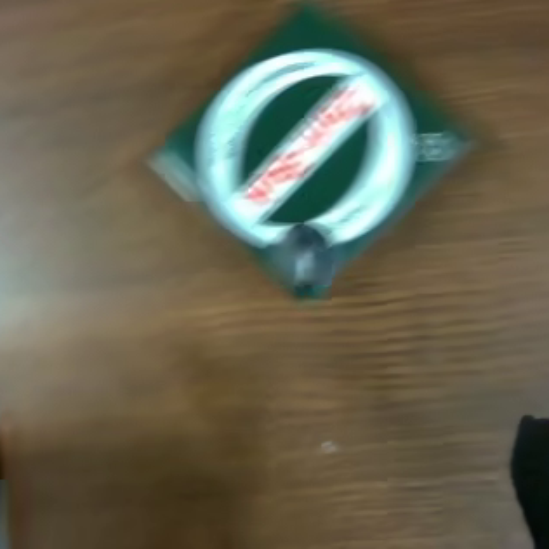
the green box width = 6.4 cm.
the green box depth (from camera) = 15.7 cm.
